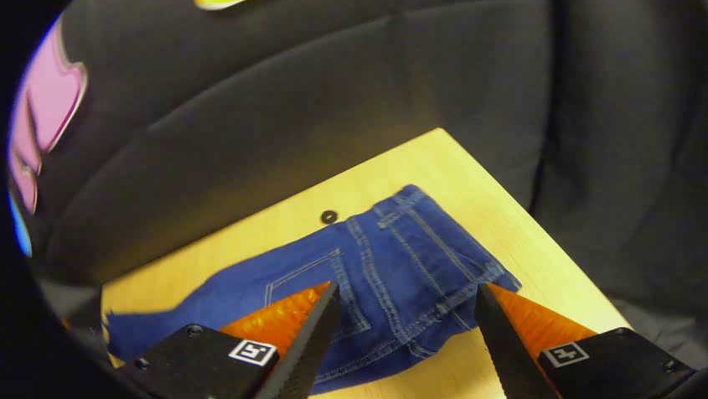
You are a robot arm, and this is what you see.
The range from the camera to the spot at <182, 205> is 30.6 centimetres.
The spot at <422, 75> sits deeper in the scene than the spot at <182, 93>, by 7.3 centimetres.
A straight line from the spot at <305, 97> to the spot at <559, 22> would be 36.5 centimetres long.
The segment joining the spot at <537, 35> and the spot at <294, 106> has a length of 32.5 centimetres.
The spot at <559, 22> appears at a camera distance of 21.2 centimetres.
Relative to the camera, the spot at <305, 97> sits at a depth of 24.0 centimetres.
